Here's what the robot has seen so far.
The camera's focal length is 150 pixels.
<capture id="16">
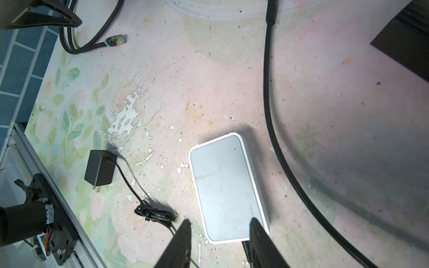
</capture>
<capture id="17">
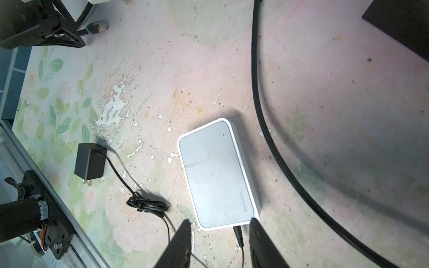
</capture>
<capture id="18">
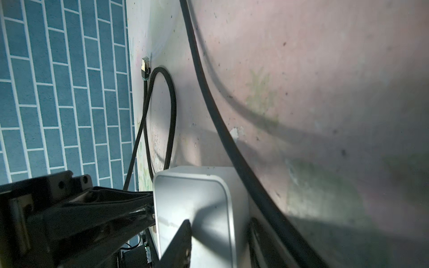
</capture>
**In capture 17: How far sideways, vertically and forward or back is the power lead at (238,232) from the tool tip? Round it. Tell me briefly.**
Looks like 0.02 m to the right, 0.07 m down and 0.04 m forward.

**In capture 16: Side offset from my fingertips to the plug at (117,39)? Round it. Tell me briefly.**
Estimate: 0.18 m to the left.

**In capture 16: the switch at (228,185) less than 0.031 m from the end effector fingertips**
no

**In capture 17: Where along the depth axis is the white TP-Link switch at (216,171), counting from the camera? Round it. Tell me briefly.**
About 0.16 m.

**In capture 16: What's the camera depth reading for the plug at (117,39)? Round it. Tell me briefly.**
I'd say 0.28 m.

